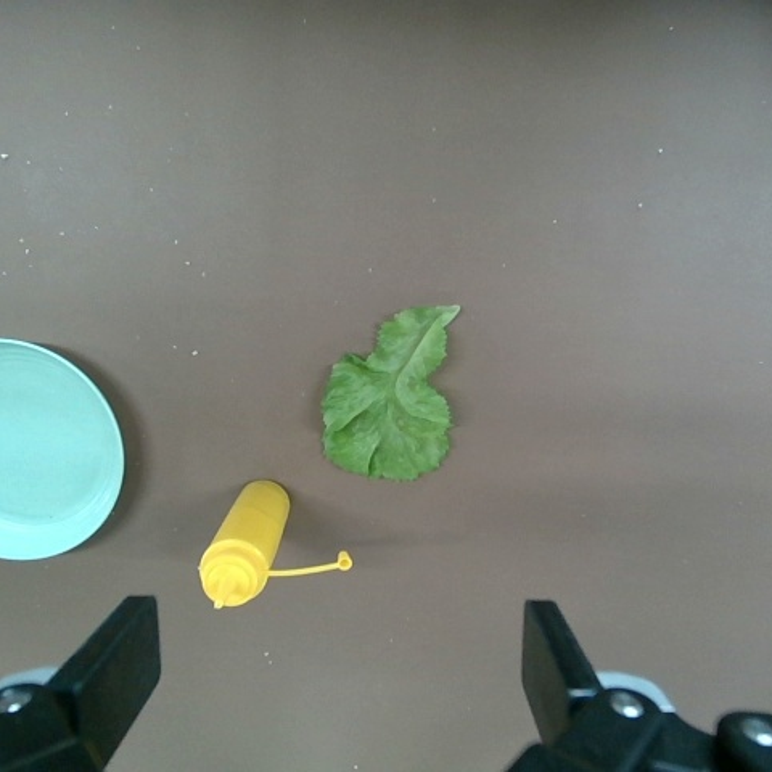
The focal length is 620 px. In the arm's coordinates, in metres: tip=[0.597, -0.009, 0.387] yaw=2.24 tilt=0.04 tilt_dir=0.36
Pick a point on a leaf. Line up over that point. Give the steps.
Leaf: pixel (386, 417)
Where the gripper would land: (377, 392)
Offset right in the picture ≈ 0.008 m
Offset up in the picture ≈ -0.023 m
Picture right, in the arm's axes = (cos(yaw), sin(yaw)) = (cos(2.24), sin(2.24)) = (-0.620, 0.784)
Picture up, in the arm's axes = (-sin(yaw), cos(yaw)) = (-0.784, -0.620)
Move = offset right × picture right + offset up × picture up = 0.008 × (-0.620, 0.784) + (-0.023) × (-0.784, -0.620) = (0.013, 0.021) m
Target = tip + move = (0.597, -0.009) + (0.013, 0.021) = (0.610, 0.012) m
Distance to move = √(0.013² + 0.021²) = 0.025 m
Lined up before moving (within 0.02 m)? 0.025 ≥ 0.02, so no
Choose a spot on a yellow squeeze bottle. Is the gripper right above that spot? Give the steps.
Yellow squeeze bottle: pixel (235, 563)
Where the gripper would land: (377, 392)
Offset right in the picture ≈ -0.095 m
Offset up in the picture ≈ -0.096 m
Picture right, in the arm's axes = (cos(yaw), sin(yaw)) = (cos(2.24), sin(2.24)) = (-0.620, 0.784)
Picture up, in the arm's axes = (-sin(yaw), cos(yaw)) = (-0.784, -0.620)
Move = offset right × picture right + offset up × picture up = -0.095 × (-0.620, 0.784) + (-0.096) × (-0.784, -0.620) = (0.134, -0.015) m
Target = tip + move = (0.597, -0.009) + (0.134, -0.015) = (0.731, -0.024) m
Distance to move = √(0.134² + (-0.015)²) = 0.135 m
Lined up (within 0.02 m)? 0.135 ≥ 0.02, so no
